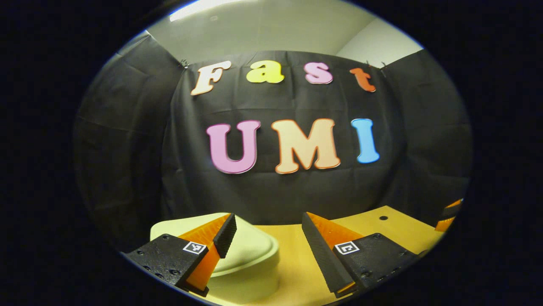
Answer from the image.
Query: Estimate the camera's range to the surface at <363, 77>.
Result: About 64.0 centimeters.
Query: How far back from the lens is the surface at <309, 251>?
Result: About 37.3 centimeters.
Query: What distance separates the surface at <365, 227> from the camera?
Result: About 42.8 centimeters.
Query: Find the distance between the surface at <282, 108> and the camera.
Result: About 66.0 centimeters.
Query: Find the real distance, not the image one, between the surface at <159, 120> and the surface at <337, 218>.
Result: About 121.5 centimeters.
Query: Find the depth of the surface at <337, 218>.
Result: About 59.5 centimeters.
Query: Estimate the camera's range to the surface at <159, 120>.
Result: About 57.5 centimeters.
